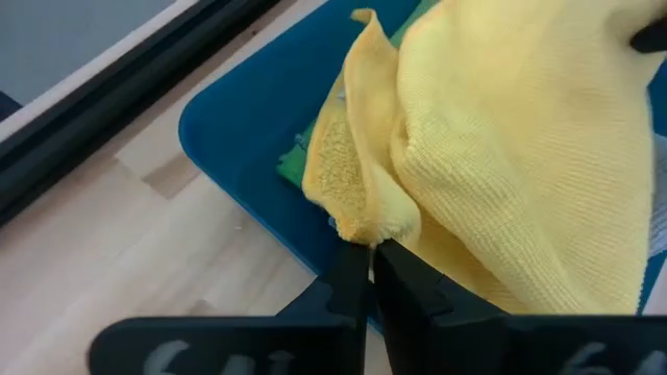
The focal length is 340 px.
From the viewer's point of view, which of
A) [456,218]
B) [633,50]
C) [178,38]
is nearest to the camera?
[456,218]

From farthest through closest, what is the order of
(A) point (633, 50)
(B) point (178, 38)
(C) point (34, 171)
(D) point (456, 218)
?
(B) point (178, 38), (C) point (34, 171), (A) point (633, 50), (D) point (456, 218)

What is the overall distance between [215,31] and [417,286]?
198 mm

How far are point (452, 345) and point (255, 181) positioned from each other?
0.14 metres

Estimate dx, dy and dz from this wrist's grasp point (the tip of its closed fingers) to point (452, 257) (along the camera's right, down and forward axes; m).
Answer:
(0.033, 0.006, 0.015)

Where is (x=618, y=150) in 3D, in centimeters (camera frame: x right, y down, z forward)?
(10.7, -1.5, 12.6)

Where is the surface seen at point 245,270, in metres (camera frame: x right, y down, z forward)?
(-0.046, 0.040, 0.171)

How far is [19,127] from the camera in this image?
0.16 meters

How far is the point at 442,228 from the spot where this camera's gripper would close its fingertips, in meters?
0.03

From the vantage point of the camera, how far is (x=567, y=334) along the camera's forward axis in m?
0.04

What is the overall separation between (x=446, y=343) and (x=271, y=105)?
0.441 feet

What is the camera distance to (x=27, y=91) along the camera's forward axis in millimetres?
181

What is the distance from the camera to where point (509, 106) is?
13.8 centimetres

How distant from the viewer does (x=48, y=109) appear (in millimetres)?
167

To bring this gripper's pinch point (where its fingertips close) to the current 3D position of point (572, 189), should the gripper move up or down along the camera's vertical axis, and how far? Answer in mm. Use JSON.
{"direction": "up", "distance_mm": 20}

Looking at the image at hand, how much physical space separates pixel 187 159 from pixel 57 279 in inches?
3.19

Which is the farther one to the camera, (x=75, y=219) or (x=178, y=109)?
(x=178, y=109)

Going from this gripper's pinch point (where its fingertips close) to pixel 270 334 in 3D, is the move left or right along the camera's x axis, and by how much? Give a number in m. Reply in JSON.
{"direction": "left", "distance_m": 0.017}

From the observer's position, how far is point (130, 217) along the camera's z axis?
170 mm

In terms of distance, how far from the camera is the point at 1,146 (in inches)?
6.22

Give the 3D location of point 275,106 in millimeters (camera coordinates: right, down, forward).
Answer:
(-29, -40, 162)

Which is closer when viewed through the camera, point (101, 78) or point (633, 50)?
point (633, 50)

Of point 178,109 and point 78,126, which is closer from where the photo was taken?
point 78,126

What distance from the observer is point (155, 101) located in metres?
0.19

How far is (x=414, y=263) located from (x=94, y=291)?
15.5cm

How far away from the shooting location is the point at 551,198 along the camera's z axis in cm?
12.6
